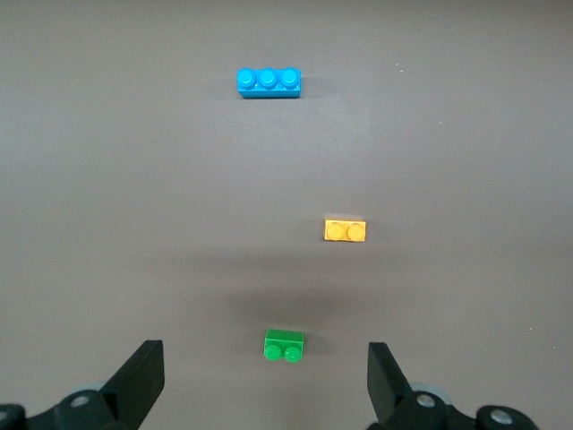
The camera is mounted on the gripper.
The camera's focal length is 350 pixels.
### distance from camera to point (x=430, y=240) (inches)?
~22.6 in.

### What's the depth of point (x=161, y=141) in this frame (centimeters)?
~56.6 cm.

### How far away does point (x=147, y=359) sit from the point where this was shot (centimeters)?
~13.6 cm.

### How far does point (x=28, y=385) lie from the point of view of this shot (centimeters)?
~62.8 cm.

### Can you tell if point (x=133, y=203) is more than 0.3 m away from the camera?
Yes.

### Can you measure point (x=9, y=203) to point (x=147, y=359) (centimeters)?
~62.0 cm.

